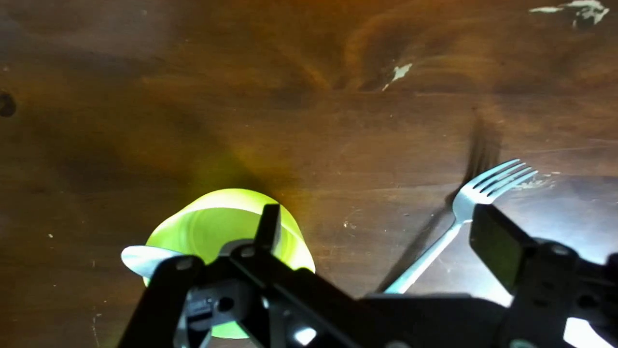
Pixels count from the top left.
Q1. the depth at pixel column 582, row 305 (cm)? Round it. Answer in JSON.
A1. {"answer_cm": 11}

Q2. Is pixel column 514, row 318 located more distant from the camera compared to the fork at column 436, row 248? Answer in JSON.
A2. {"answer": false}

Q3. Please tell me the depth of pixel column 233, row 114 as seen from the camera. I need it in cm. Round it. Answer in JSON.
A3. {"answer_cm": 24}

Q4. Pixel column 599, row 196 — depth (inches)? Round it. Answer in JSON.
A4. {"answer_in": 11}

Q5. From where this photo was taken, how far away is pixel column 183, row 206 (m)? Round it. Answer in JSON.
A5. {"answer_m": 0.27}

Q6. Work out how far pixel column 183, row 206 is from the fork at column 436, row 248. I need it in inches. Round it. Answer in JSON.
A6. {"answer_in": 8}

